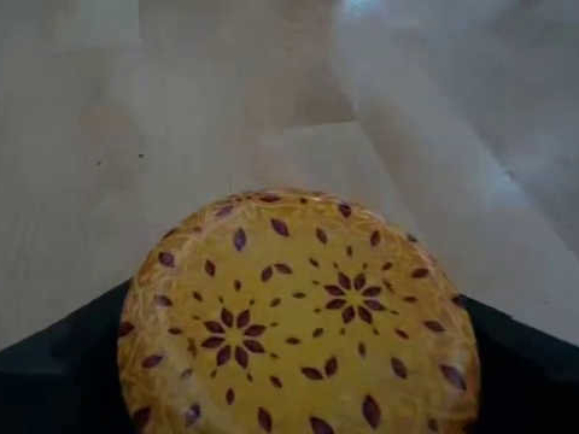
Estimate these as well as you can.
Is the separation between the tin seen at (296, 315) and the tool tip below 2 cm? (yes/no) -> no
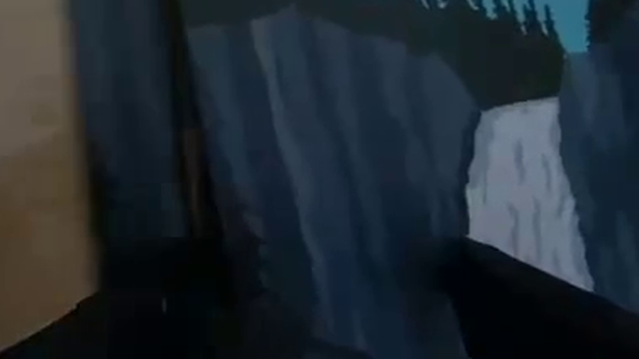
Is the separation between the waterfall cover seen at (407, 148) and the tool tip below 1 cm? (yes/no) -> no
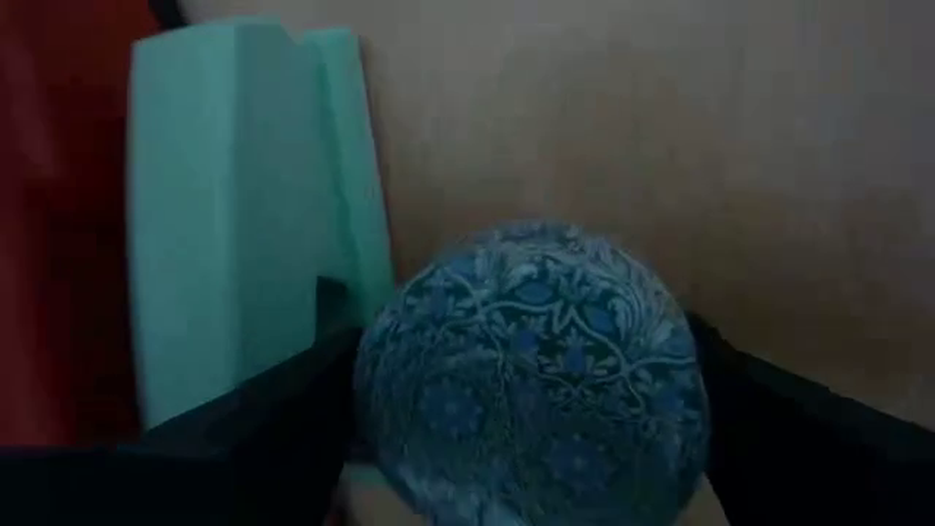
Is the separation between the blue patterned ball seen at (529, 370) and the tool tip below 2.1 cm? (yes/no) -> no
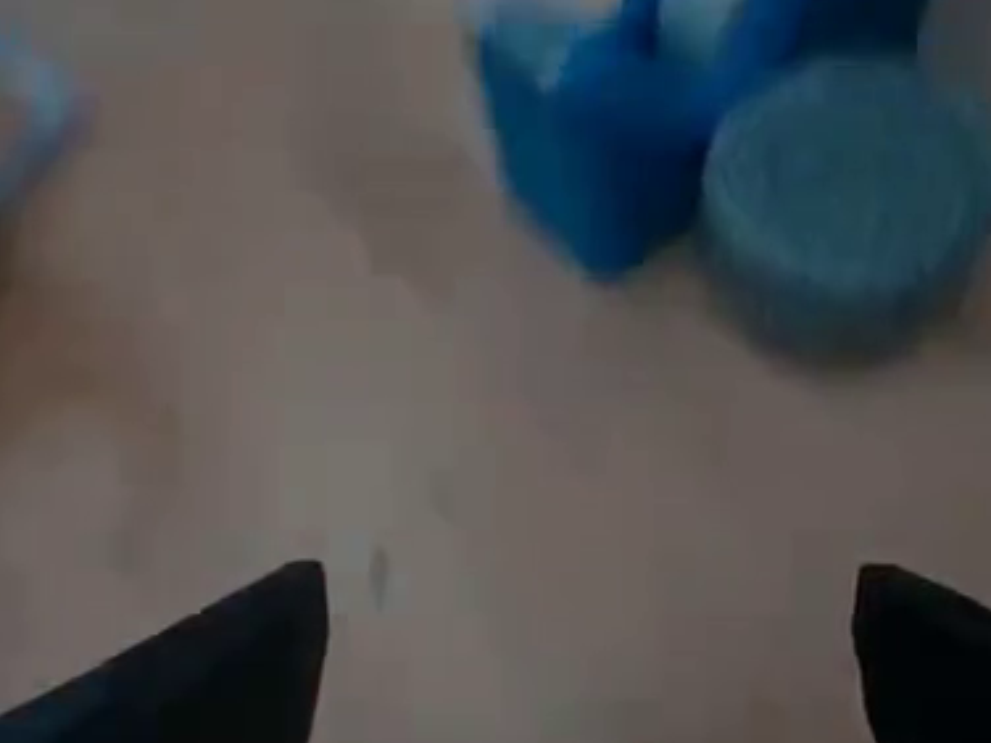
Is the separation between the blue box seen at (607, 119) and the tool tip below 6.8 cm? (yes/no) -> no
